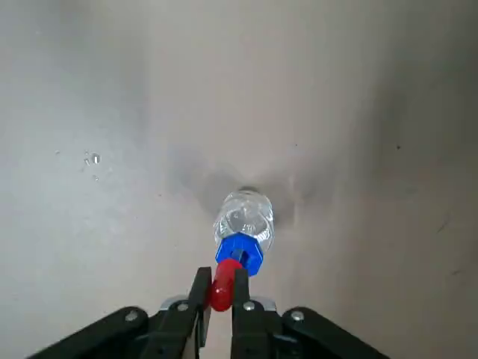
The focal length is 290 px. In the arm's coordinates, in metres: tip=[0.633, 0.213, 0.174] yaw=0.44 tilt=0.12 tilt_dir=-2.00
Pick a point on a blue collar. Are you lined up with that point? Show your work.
Blue collar: at (240, 253)
Where the gripper would land: (236, 237)
Offset right in the image ≈ 0.003 m
Offset up in the image ≈ -0.010 m
Image right, in the arm's axes = (cos(yaw), sin(yaw)) = (cos(0.44), sin(0.44)) = (0.905, 0.426)
Image up, in the arm's axes = (-sin(yaw), cos(yaw)) = (-0.426, 0.905)
Move = offset right × image right + offset up × image up = 0.003 × (0.905, 0.426) + (-0.010) × (-0.426, 0.905) = (0.007, -0.008) m
Target = tip + move = (0.633, 0.213) + (0.007, -0.008) = (0.640, 0.205) m
Length of the move = √(0.007² + (-0.008)²) = 0.011 m
Lined up (within 0.02 m)? 0.011 < 0.02, so yes
